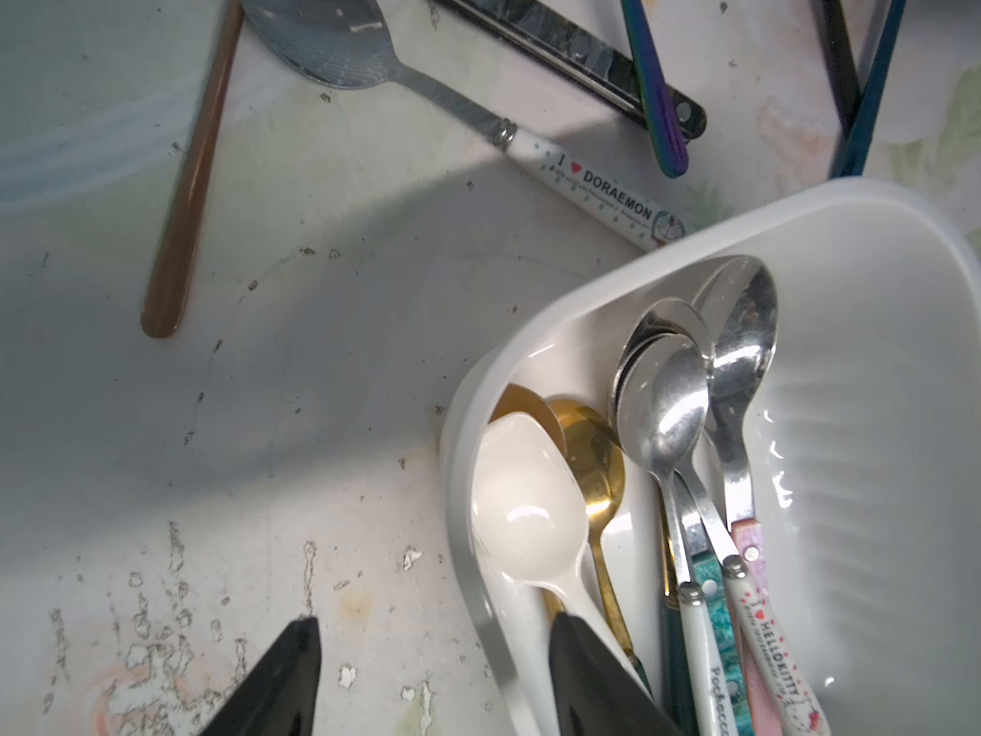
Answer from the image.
depth from camera for the gold spoon located at (593, 453)
Measure in millimeters.
Answer: 158
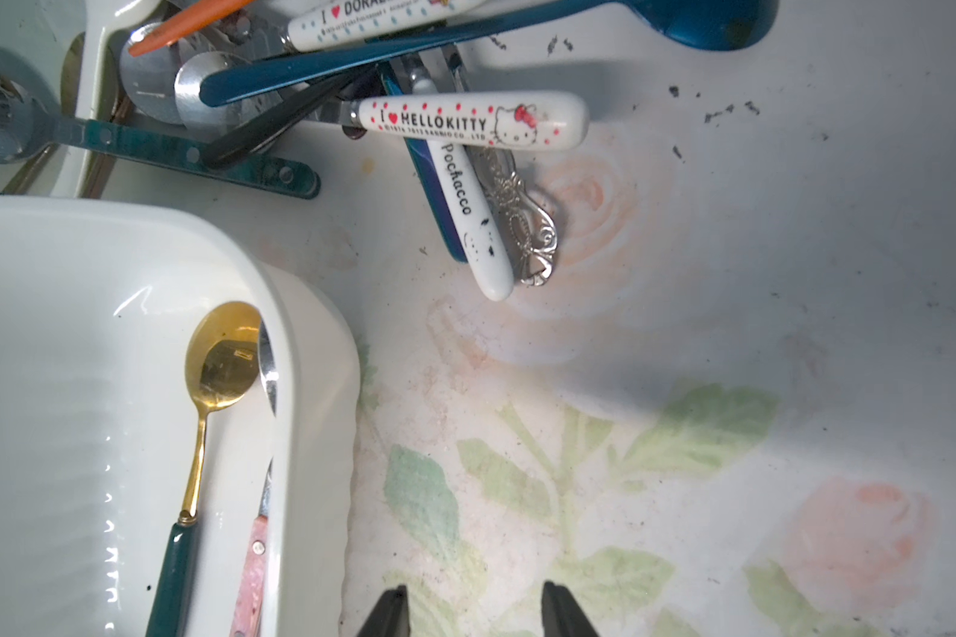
depth from camera for the spoon located at (224, 343)
Measure in millimeters.
Answer: 190
